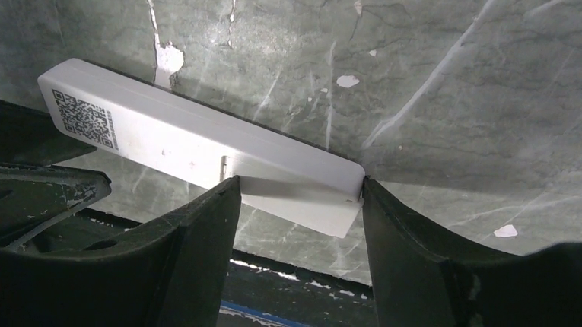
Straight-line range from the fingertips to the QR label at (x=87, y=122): 10 cm.
